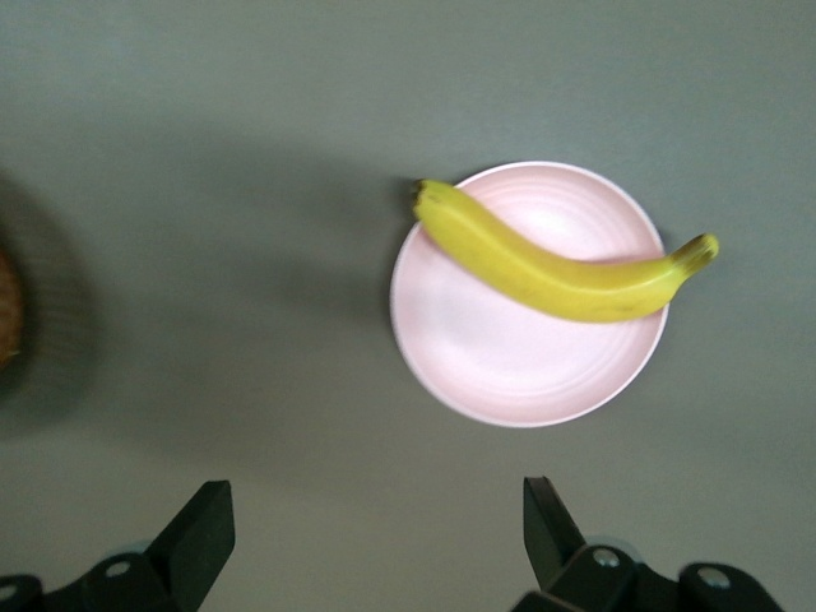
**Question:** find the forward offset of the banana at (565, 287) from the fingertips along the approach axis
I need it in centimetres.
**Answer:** 17.4

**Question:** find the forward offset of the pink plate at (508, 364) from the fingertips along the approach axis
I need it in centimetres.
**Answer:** 21.8

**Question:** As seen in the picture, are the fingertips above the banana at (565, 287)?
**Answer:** no

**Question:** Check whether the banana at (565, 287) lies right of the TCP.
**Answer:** yes

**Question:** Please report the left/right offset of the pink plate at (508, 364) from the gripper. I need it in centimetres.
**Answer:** right 8.8

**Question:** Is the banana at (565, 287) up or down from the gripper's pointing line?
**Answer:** up

